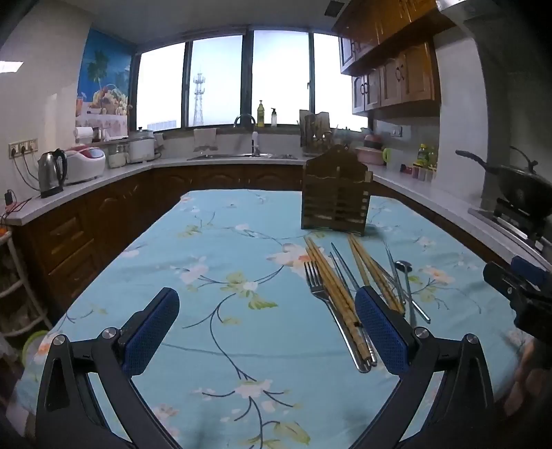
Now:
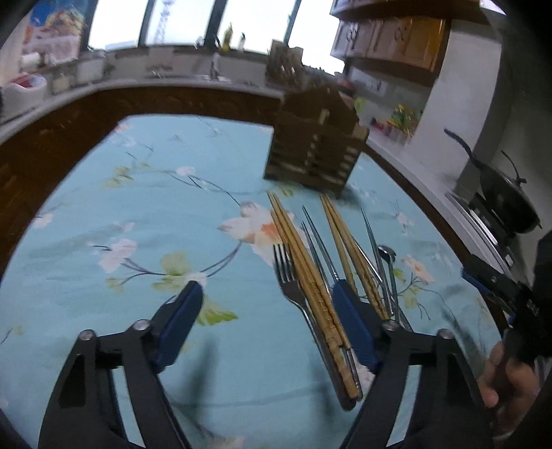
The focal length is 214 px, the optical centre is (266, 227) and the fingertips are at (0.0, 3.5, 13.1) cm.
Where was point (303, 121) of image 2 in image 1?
[322, 179]
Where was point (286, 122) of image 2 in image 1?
[310, 182]
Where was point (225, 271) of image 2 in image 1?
[270, 281]
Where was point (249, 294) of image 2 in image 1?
[287, 293]
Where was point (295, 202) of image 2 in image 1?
[325, 240]
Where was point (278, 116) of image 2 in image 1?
[303, 179]
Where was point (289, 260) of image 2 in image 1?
[316, 272]
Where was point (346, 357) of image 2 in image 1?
[360, 331]
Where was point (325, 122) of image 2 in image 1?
[338, 176]
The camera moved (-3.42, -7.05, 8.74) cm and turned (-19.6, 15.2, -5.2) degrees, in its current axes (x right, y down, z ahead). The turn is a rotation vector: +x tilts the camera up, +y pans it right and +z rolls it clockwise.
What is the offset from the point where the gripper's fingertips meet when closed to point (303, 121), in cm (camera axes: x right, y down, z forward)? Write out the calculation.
Same point in image 1: (322, 179)
Lens distortion: significant, but it mostly cancels in the depth
Without the rotation = (322, 179) rotated by (19.6, -15.2, 5.2) degrees = (275, 99)
Disparity in x = 275 - 303 = -28 px
Pixels from centre = 275 - 266 = 9 px
Depth = (focal length * move right - pixels from centre * move ahead) / disparity = (214 * (-3.42) - 9 * 8.74) / (-28) = (-731.88 - 78.66) / (-28) = -810.54 / (-28) = 28.9 cm
Right of the camera ≈ 5.5 cm
Down from the camera ≈ -15.9 cm
Offset = (right, down, depth) - fingertips = (5.5, -15.9, 28.9) - (0.0, 3.5, 13.1) = (5.5, -19.4, 15.8) cm
Between the fingers? no
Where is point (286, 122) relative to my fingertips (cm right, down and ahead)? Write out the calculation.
Same point in image 1: (310, 182)
Lens distortion: small
Without the rotation = (310, 182) rotated by (19.6, -15.2, 5.2) degrees = (262, 100)
Disparity in x = 262 - 286 = -24 px
Pixels from centre = 262 - 266 = -4 px
Depth = (focal length * move right - pixels from centre * move ahead) / disparity = (214 * (-3.42) - (-4) * 8.74) / (-24) = (-731.88 - (-34.96)) / (-24) = -696.92 / (-24) = 29.0 cm
Right of the camera ≈ 3.0 cm
Down from the camera ≈ -15.6 cm
Offset = (right, down, depth) - fingertips = (3.0, -15.6, 29.0) - (0.0, 3.5, 13.1) = (3.0, -19.1, 15.9) cm
Between the fingers? no
